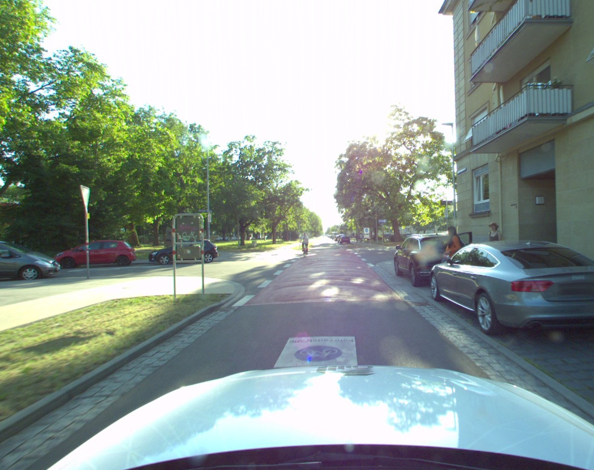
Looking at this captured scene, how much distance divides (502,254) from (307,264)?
13.4 metres

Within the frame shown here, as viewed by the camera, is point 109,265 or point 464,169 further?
point 109,265

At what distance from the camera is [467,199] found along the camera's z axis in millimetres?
16912

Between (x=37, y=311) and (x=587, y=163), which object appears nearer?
(x=37, y=311)

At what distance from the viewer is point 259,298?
31.0 ft

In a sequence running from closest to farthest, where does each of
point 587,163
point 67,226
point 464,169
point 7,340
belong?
point 7,340, point 587,163, point 464,169, point 67,226

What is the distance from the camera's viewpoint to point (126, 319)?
735cm

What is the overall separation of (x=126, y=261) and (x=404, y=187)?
1386 inches

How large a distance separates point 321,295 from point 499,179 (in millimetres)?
9755

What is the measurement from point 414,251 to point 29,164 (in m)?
27.0

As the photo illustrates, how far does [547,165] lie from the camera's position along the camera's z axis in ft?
34.9

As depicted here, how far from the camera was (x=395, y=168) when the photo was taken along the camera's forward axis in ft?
123

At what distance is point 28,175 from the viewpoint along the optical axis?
2461cm

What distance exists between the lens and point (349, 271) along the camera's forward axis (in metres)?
14.2

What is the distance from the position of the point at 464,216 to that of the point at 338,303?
1250 cm

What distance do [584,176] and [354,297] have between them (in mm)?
7416

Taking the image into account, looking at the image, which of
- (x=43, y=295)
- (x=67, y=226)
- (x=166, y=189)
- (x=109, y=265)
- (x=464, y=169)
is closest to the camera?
(x=43, y=295)

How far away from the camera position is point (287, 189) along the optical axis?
4171 centimetres

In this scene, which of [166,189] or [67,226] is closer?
[67,226]

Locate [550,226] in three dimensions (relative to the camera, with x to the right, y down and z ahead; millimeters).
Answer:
(9747, -315, 12133)

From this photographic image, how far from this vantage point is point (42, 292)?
34.8 ft

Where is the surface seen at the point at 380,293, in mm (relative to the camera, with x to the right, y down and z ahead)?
(2253, 1530, 8983)

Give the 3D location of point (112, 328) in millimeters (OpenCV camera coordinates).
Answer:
(-3277, 1657, 6765)
